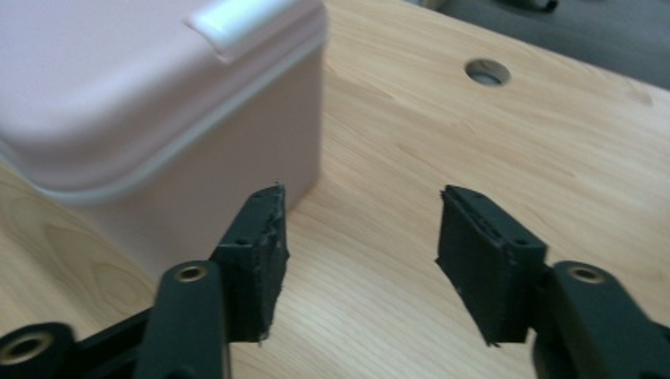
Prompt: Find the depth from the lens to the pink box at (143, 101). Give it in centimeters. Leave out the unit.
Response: 12.4

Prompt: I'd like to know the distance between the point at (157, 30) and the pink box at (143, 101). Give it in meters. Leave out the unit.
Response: 0.038

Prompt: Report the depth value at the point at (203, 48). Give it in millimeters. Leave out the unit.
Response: 138

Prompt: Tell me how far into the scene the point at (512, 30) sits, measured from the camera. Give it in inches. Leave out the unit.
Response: 58.5

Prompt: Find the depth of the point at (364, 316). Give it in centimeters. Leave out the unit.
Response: 22.1

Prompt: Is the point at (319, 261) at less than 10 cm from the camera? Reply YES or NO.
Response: NO

